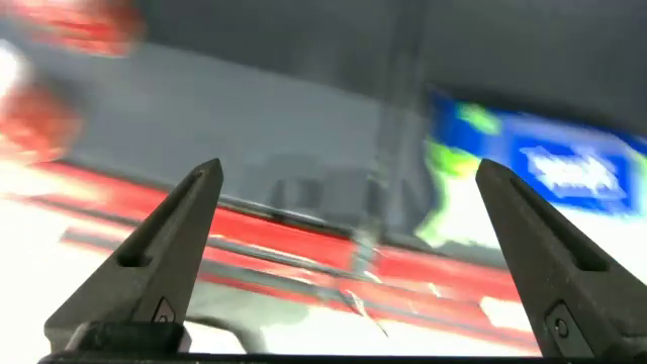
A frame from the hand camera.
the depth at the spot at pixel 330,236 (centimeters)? 27.5 cm
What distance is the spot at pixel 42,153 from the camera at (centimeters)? 27.2 cm
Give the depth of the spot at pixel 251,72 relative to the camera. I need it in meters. 0.323 m
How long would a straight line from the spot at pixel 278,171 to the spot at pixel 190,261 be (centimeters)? 19.4 cm
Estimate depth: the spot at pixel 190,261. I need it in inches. 3.8 in
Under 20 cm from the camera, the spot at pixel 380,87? no
